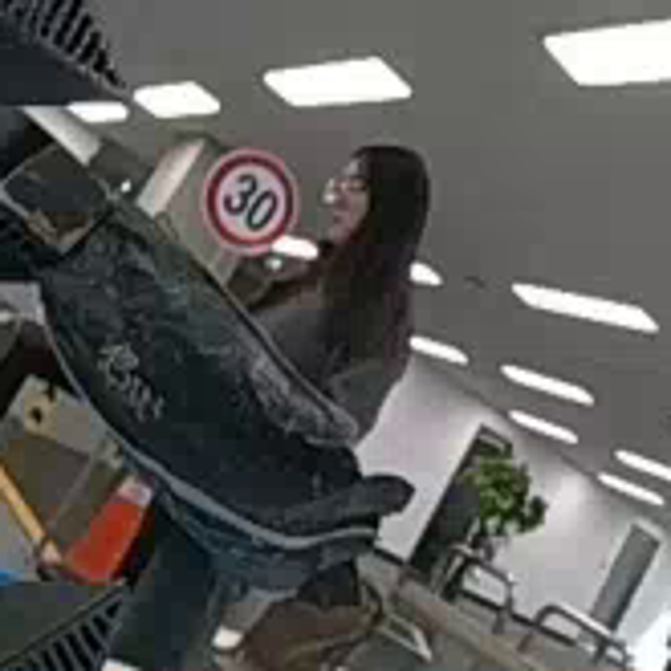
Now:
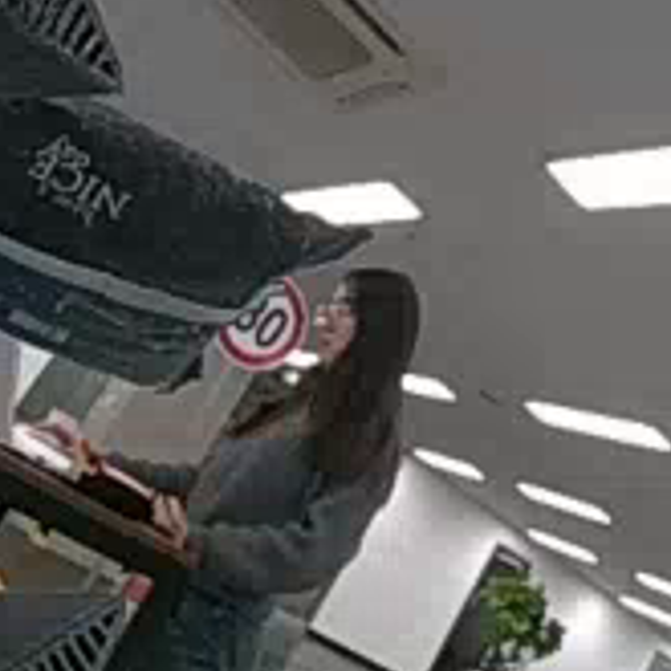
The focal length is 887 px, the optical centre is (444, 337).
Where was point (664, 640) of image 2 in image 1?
[640, 514]
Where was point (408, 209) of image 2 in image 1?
[398, 87]
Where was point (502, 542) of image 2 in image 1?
[485, 424]
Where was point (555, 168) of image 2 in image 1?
[551, 43]
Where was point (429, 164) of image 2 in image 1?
[420, 40]
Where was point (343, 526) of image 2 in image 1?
[364, 397]
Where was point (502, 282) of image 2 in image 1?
[492, 163]
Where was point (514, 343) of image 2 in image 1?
[503, 226]
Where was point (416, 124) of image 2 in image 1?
out of view
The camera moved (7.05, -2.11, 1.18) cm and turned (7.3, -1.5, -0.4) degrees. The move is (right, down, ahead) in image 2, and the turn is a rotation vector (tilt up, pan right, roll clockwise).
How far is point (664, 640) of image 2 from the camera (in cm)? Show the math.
Same point in image 1: (640, 514)
Lens distortion: small
Corrected for the turn = (640, 514) rotated by (-7.3, 1.5, 0.4) degrees = (670, 638)
Shift in x = 670 - 664 = 6 px, too small to triangulate
Depth ~ 743.6 cm
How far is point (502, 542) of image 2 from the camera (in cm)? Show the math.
Same point in image 1: (485, 424)
Lens distortion: small
Corrected for the turn = (485, 424) rotated by (-7.3, 1.5, 0.4) degrees = (508, 541)
Shift in x = 508 - 502 = 6 px, too small to triangulate
Depth ~ 755.4 cm
